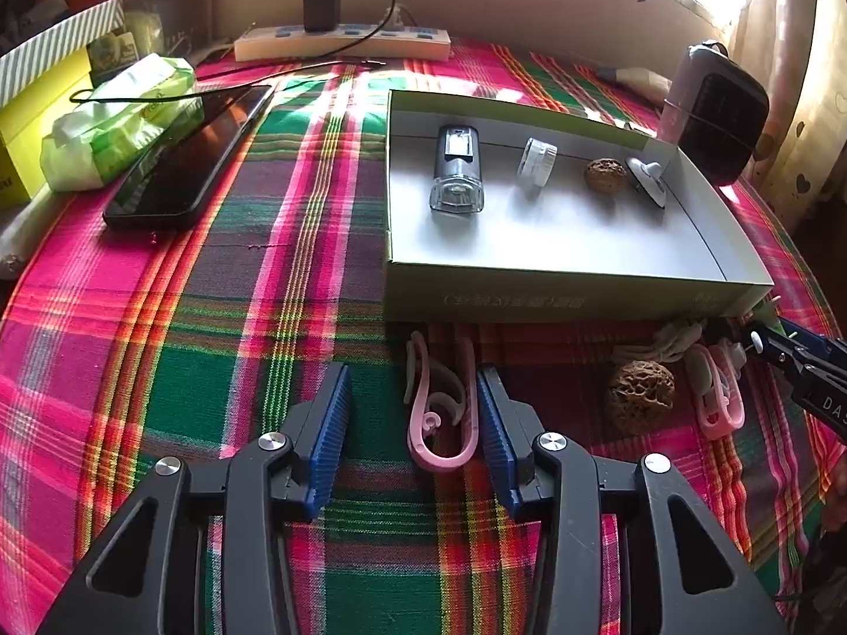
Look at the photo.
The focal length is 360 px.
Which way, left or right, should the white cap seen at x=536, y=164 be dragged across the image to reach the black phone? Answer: left
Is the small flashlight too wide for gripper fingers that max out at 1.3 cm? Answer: yes
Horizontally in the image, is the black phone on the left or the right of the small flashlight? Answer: left
